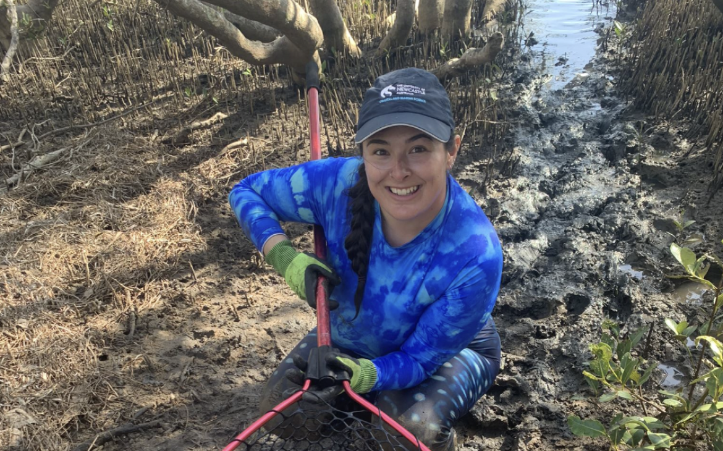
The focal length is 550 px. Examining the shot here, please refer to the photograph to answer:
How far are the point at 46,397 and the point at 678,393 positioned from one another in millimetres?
2655

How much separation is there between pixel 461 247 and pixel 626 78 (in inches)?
168

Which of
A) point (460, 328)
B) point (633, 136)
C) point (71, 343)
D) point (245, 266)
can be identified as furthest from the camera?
point (633, 136)

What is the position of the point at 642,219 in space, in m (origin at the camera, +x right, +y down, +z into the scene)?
(1.80, -0.04, 3.54)

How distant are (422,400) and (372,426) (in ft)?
1.00

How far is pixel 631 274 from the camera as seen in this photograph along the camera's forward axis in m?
3.14

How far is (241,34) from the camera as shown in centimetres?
458

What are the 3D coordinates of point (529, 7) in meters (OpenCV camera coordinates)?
(2.19, -2.85, 7.21)

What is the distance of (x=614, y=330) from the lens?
7.38 ft

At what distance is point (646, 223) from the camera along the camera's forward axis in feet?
11.4

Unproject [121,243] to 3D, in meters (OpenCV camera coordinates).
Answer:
(-1.47, 0.11, 3.39)

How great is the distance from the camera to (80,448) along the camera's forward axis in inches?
90.5

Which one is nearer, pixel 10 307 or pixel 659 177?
pixel 10 307

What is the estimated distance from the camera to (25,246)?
329 cm

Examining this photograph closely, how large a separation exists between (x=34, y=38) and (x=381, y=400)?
17.8 ft

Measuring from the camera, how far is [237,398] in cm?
262

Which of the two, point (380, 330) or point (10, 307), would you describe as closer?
point (380, 330)

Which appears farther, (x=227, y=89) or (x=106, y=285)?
(x=227, y=89)

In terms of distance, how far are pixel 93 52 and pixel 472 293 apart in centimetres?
543

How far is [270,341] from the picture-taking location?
2955 mm

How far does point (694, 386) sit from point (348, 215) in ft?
5.44

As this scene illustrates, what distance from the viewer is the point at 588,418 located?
232cm

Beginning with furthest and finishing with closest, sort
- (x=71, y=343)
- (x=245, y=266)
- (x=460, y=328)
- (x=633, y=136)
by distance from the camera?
(x=633, y=136) → (x=245, y=266) → (x=71, y=343) → (x=460, y=328)
